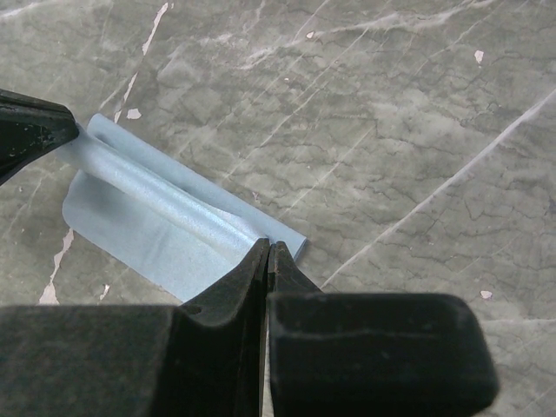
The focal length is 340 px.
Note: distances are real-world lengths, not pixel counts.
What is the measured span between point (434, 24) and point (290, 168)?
0.095m

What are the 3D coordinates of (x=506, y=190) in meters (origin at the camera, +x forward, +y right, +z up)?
(0.151, 0.100, 0.007)

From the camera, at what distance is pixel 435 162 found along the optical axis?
15.8 centimetres

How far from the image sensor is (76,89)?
0.199 m

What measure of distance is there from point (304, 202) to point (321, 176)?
15 millimetres

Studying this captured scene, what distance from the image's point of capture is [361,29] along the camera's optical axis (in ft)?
0.542

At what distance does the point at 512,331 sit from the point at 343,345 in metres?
0.152

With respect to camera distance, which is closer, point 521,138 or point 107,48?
point 521,138

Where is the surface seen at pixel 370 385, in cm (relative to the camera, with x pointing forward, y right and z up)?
(3.7, 0.9, -1.9)

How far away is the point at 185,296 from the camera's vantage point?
7.18 inches

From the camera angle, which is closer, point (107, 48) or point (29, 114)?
point (29, 114)

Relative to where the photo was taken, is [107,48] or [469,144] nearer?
[469,144]

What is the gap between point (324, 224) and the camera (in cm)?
16.8

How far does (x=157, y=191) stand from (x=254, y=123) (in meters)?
0.061

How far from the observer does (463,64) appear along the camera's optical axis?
155 mm

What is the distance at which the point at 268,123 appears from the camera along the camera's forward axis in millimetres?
175

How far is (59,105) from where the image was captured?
16.7 centimetres

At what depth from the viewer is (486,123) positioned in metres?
0.153

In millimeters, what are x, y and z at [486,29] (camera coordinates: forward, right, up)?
(153, 92, 80)

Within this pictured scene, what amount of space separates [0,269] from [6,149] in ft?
0.339

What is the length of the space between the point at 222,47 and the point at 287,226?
101 mm
